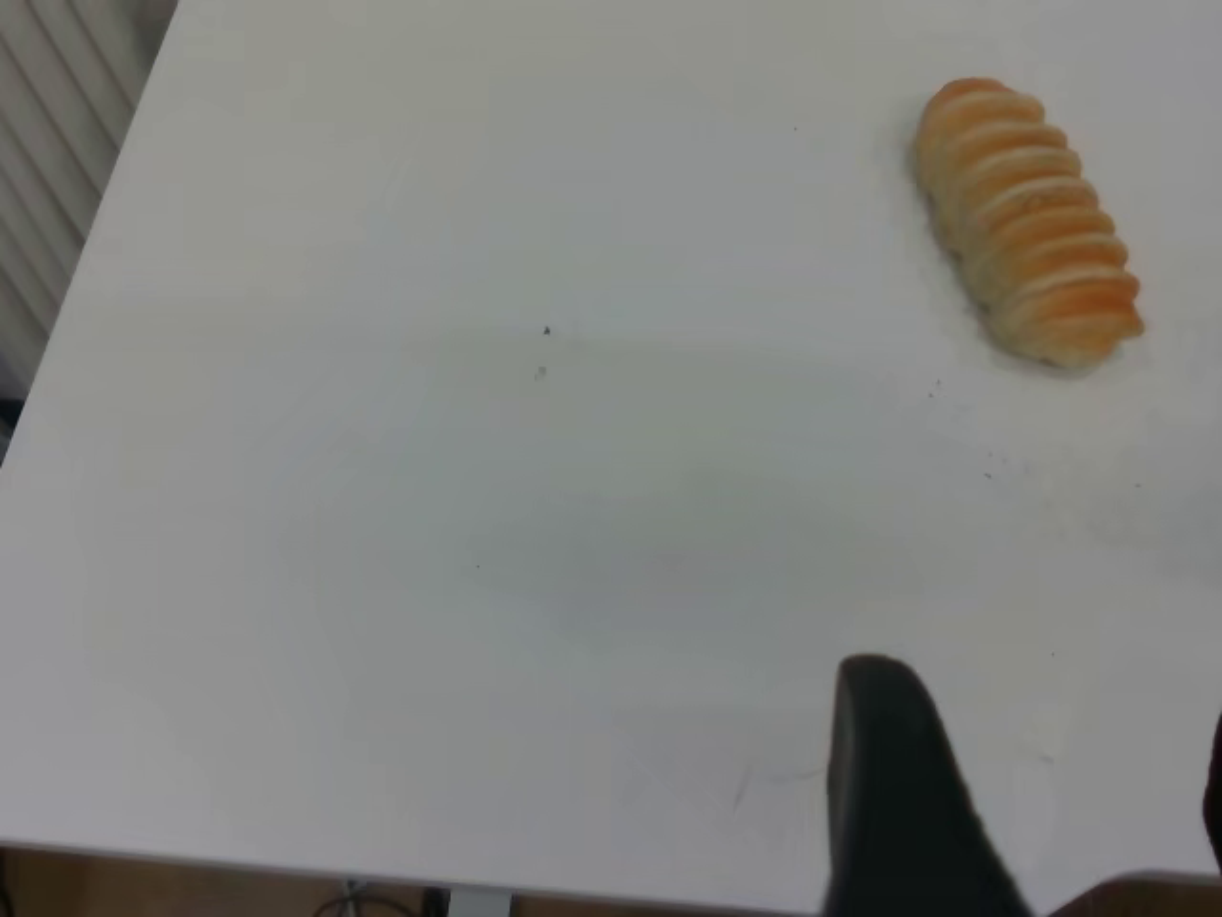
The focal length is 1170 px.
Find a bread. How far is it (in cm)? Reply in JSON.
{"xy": [1028, 234], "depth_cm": 48.7}
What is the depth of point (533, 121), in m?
0.56
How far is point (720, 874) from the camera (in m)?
0.40
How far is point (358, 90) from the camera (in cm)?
56.7
